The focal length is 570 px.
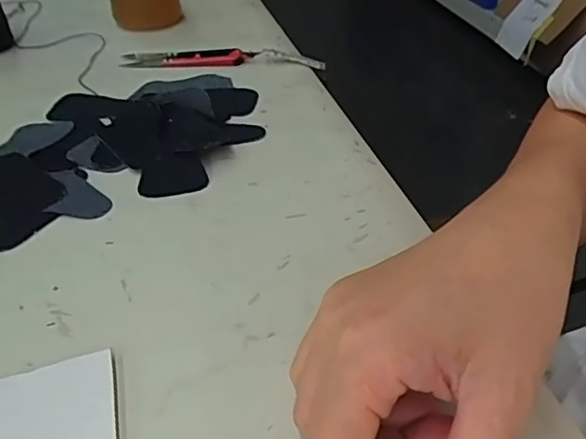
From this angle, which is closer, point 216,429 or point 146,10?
point 216,429

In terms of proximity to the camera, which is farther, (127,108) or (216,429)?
(127,108)

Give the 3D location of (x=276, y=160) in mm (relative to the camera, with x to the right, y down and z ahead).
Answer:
(-11, -39, 377)

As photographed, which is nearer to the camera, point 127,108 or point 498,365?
point 498,365

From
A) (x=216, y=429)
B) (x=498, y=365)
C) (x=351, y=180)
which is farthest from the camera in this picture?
(x=351, y=180)

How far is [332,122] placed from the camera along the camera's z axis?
16.08 inches

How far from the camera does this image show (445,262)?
0.195 metres

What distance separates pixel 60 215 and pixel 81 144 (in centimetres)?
7.5

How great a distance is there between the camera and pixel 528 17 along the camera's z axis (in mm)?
1766

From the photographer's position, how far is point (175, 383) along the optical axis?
0.810 feet

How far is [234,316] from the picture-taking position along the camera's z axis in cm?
27.5

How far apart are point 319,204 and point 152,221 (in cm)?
9.7

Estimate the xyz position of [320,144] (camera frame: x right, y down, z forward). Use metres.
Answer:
(0.019, -0.052, 0.388)

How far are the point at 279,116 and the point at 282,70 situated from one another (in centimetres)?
7.3

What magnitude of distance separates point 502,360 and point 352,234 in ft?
0.480

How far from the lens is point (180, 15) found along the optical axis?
61.3 centimetres

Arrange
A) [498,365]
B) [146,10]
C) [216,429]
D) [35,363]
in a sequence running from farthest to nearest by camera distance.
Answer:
[146,10], [35,363], [216,429], [498,365]

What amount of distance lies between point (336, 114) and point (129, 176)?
152mm

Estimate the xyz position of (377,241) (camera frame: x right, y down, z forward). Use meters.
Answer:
(0.047, 0.012, 0.313)

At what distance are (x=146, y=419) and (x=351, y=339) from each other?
0.106 m

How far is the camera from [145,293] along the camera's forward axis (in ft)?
0.947

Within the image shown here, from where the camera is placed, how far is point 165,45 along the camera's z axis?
0.520 metres

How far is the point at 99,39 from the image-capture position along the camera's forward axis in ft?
1.787
